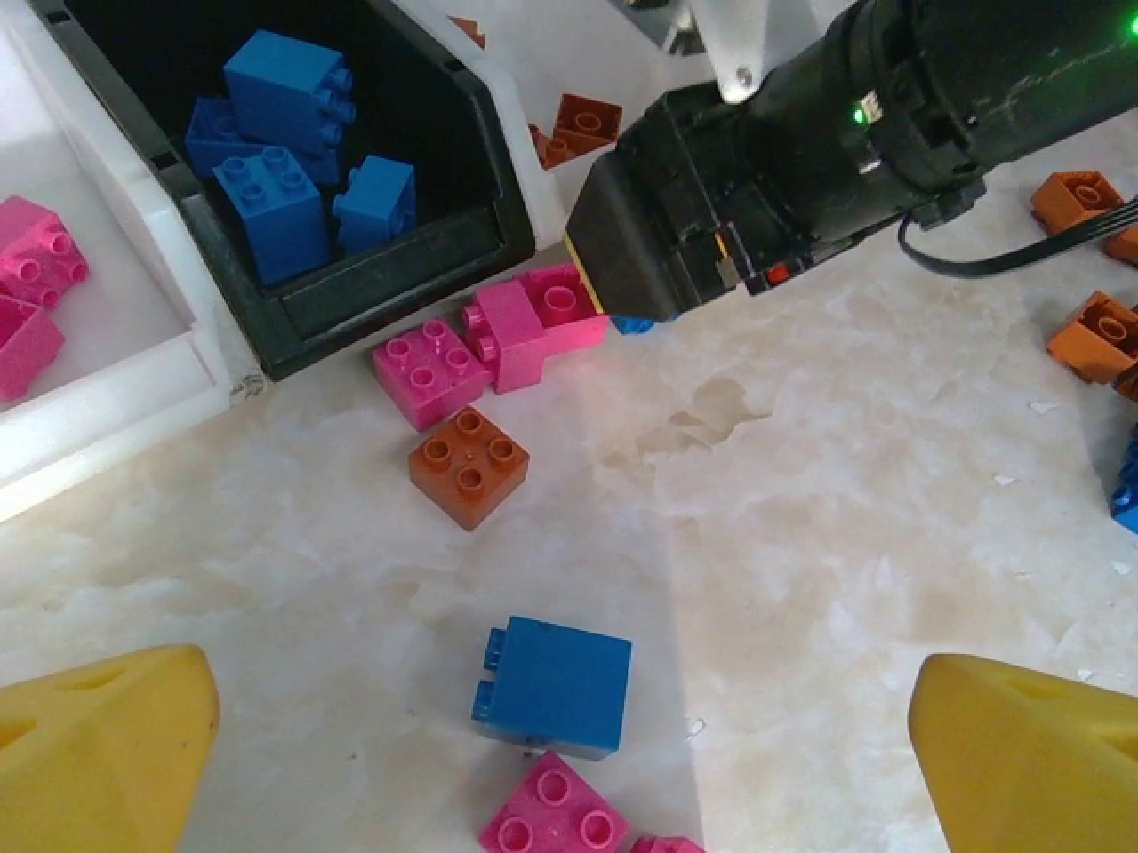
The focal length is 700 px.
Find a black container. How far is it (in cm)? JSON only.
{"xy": [148, 54], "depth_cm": 29.8}
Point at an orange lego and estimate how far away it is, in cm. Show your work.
Pixel: (468, 466)
Edge pixels: (434, 500), (502, 432)
Span in pixels = sqrt((502 - 434)^2 + (500 - 432)^2) = 96 px
Actual span ≈ 3.5 cm
Depth = focal length * actual span / span in pixels = 700 * 3.5 / 96 = 25.5 cm
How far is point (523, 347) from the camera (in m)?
0.267
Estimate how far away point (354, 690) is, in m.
0.225
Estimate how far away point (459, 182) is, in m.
0.296
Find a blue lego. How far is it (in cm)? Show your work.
Pixel: (559, 692)
Edge pixels: (496, 675), (624, 703)
Span in pixels = sqrt((624 - 496)^2 + (703 - 675)^2) = 131 px
Actual span ≈ 3.8 cm
Depth = focal length * actual span / span in pixels = 700 * 3.8 / 131 = 20.3 cm
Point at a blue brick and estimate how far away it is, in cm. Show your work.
Pixel: (271, 191)
Edge pixels: (245, 225), (318, 194)
Span in pixels = sqrt((318 - 245)^2 + (225 - 194)^2) = 79 px
Actual span ≈ 3.1 cm
Depth = focal length * actual span / span in pixels = 700 * 3.1 / 79 = 27.5 cm
